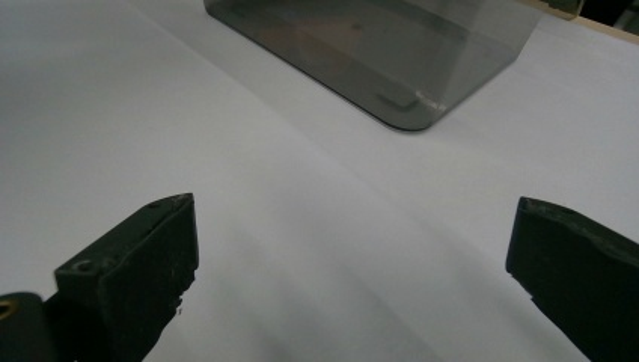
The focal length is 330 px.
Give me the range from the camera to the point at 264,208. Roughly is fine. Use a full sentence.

The z-distance from the camera to the point at 264,208 is 15 cm.

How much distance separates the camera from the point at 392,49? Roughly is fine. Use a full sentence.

The camera sees the point at 392,49 at a depth of 26 cm.

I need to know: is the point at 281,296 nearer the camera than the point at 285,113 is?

Yes.

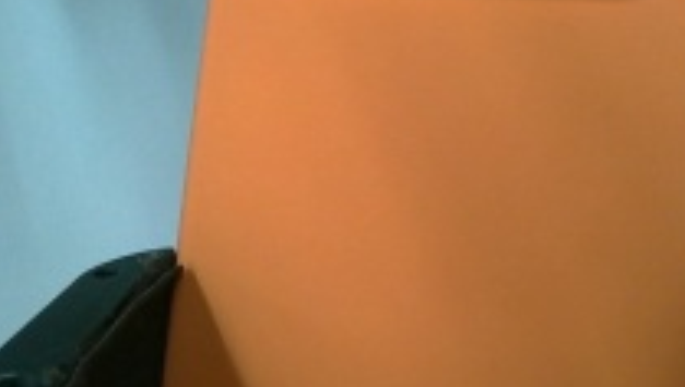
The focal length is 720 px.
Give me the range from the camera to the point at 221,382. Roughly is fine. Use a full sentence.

The z-distance from the camera to the point at 221,382 is 8 cm.

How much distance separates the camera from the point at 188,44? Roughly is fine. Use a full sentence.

The camera sees the point at 188,44 at a depth of 18 cm.

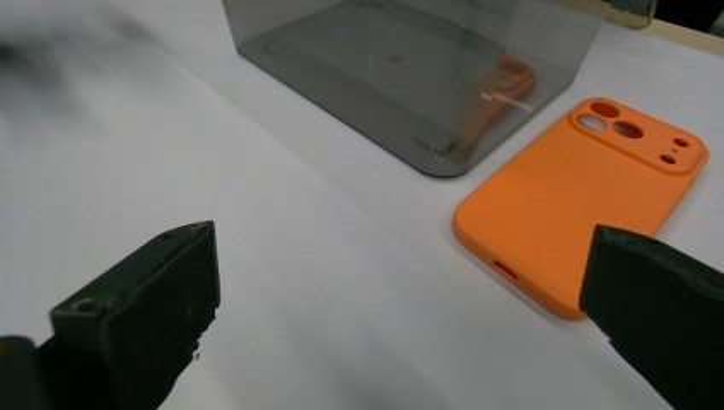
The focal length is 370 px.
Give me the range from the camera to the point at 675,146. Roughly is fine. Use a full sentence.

The z-distance from the camera to the point at 675,146 is 21 cm.

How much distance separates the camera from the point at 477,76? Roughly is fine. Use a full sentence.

The camera sees the point at 477,76 at a depth of 27 cm.

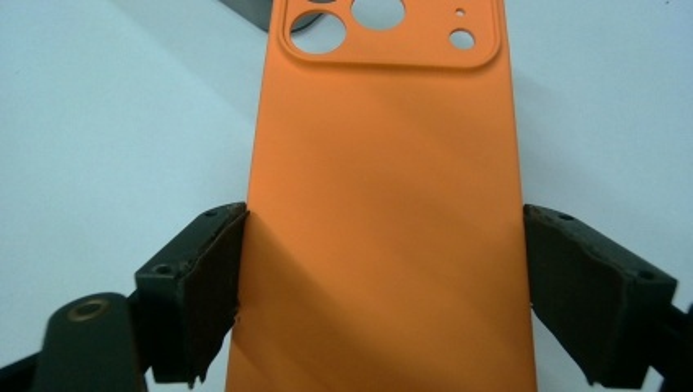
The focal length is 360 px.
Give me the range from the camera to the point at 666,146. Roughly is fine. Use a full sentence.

The z-distance from the camera to the point at 666,146 is 15 cm.

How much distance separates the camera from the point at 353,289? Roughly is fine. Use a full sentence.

The camera sees the point at 353,289 at a depth of 8 cm.

